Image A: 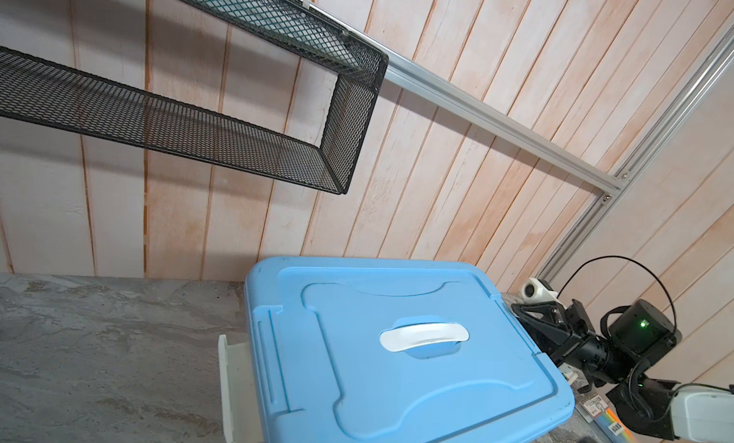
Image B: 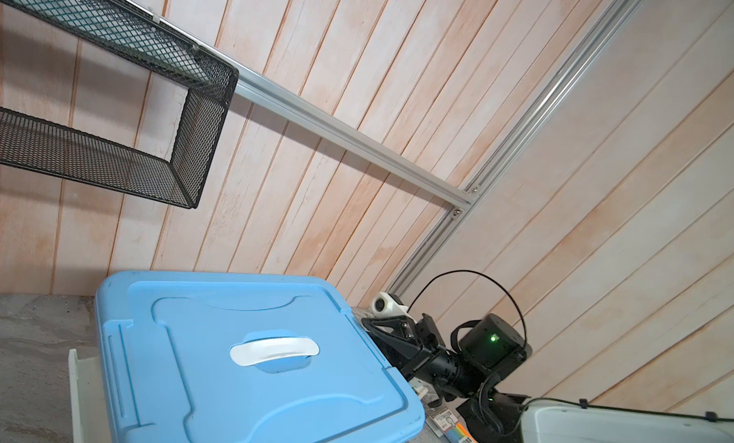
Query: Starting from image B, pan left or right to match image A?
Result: left
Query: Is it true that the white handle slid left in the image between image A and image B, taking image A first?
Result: yes
